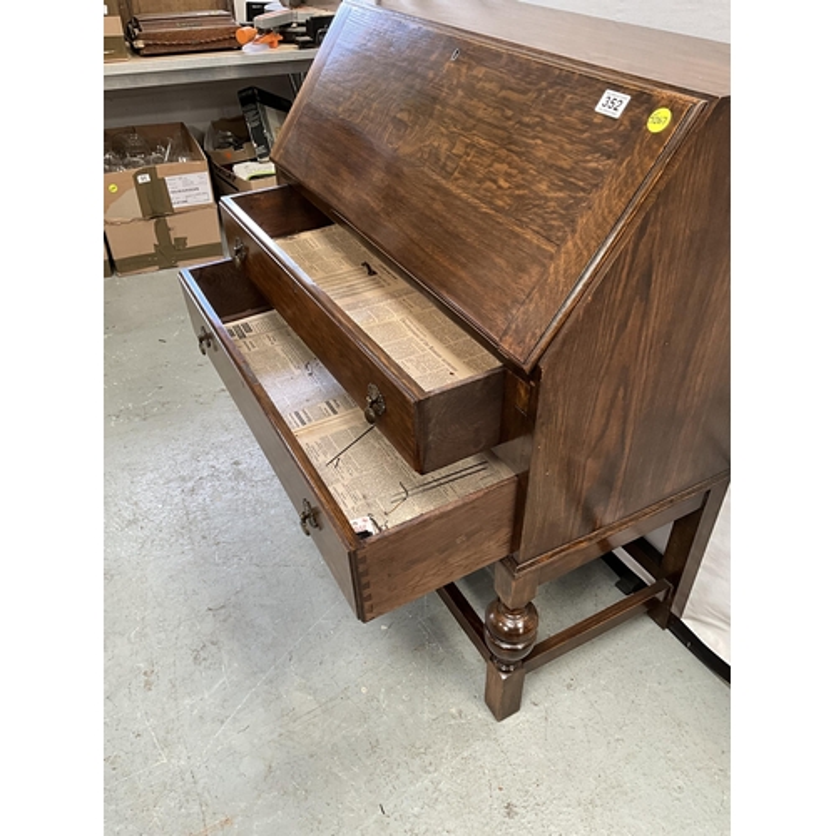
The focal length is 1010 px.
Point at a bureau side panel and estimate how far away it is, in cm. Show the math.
Pixel: (642, 361)
Opposite edges: (569, 542), (726, 101)
Apparent span = sqrt((726 - 569)^2 + (542 - 101)^2) = 468 px
Physical span: about 62.0 cm
Distance = focal length * physical span / apparent span = 1010 * 62.0 / 468 = 133.8 cm
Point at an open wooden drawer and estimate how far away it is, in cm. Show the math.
Pixel: (348, 457)
Opposite edges: (181, 273), (458, 577)
Apparent span = sqrt((458 - 181)^2 + (577 - 273)^2) = 411 px
Physical span: about 59.6 cm
Distance = focal length * physical span / apparent span = 1010 * 59.6 / 411 = 146.5 cm
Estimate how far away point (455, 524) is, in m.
1.365
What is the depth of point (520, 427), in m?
1.309
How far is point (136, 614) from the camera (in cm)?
196.7
